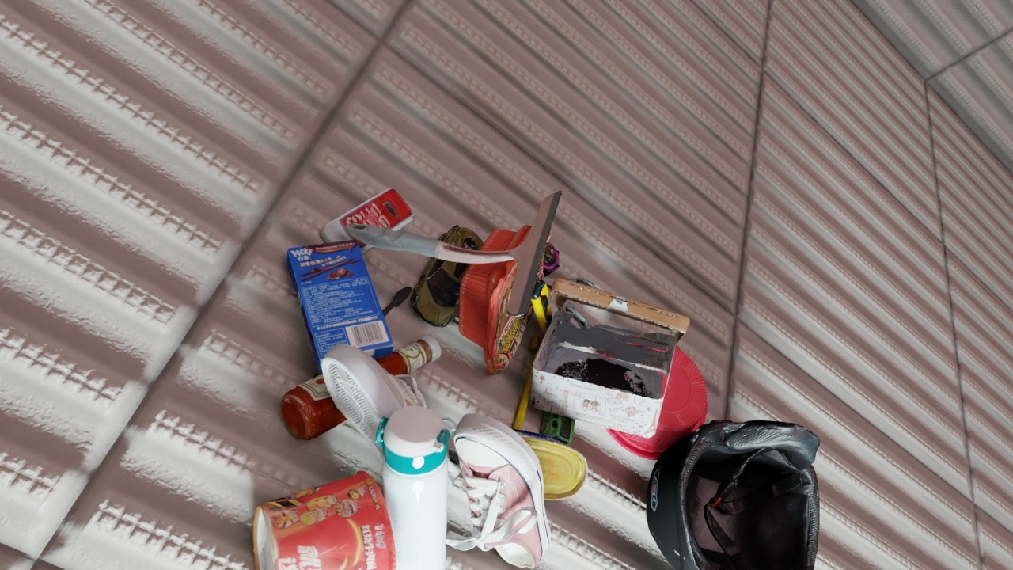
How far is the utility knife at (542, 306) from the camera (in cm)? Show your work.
Edge pixels: (539, 279), (543, 334)
Real size across the line of sight: about 7.5 cm
Apparent size = sqrt((543 - 539)^2 + (334 - 279)^2) = 55 px
Focal length: about 730 px
Distance = focal length * real size / apparent size = 730 * 7.5 / 55 = 99.5 cm
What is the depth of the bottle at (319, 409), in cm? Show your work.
Edge pixels: (284, 422), (437, 341)
Real size across the line of sight: about 20.1 cm
Apparent size = sqrt((437 - 284)^2 + (422 - 341)^2) = 173 px
Distance = focal length * real size / apparent size = 730 * 20.1 / 173 = 84.8 cm
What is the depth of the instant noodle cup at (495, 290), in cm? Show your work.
Edge pixels: (494, 230), (496, 374)
Real size across the line of sight: about 19.0 cm
Apparent size = sqrt((496 - 494)^2 + (374 - 230)^2) = 144 px
Distance = focal length * real size / apparent size = 730 * 19.0 / 144 = 96.3 cm
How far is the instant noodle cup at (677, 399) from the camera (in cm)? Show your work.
Edge pixels: (695, 363), (623, 448)
Real size across the line of sight: about 16.5 cm
Apparent size = sqrt((695 - 623)^2 + (448 - 363)^2) = 111 px
Distance = focal length * real size / apparent size = 730 * 16.5 / 111 = 108.5 cm
